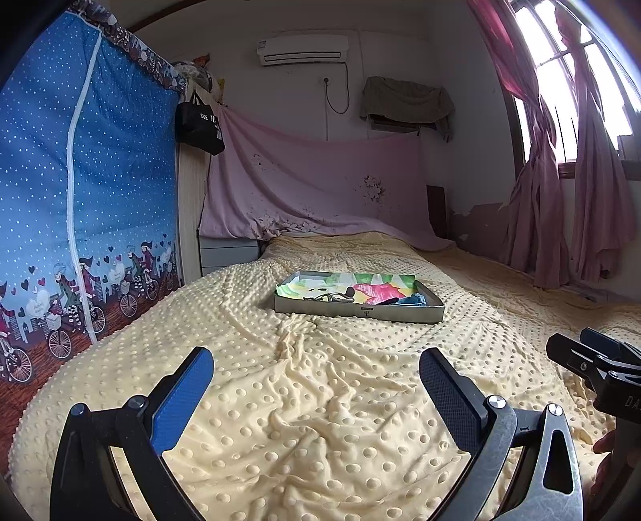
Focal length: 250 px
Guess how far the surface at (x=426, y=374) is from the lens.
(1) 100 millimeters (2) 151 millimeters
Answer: (1)
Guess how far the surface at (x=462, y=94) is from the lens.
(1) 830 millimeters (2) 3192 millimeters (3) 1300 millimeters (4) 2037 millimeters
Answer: (3)
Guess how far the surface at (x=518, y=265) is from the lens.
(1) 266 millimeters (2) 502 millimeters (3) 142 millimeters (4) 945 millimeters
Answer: (4)
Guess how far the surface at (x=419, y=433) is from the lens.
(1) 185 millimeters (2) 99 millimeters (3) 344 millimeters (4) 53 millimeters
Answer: (1)
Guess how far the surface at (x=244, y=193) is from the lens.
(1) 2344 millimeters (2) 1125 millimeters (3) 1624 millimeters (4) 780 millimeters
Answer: (3)
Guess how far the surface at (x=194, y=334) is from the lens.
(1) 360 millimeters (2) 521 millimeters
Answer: (1)
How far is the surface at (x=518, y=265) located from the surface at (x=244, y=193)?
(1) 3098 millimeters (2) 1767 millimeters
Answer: (2)
